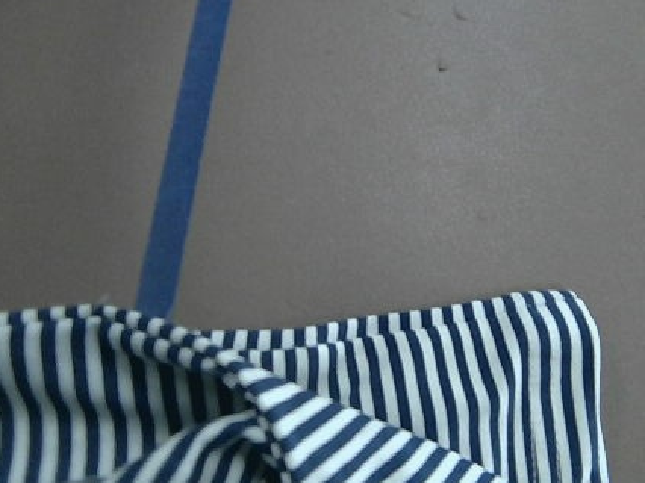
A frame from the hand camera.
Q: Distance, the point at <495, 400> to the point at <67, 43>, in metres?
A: That's roughly 0.156m.
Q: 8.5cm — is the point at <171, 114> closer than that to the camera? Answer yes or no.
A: no
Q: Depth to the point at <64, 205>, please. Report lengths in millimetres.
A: The depth is 189mm.
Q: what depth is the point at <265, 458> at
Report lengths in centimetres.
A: I'd say 16.6cm.
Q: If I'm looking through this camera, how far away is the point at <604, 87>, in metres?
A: That's 0.230m.
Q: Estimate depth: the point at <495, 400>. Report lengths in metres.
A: The point at <495, 400> sits about 0.188m away.
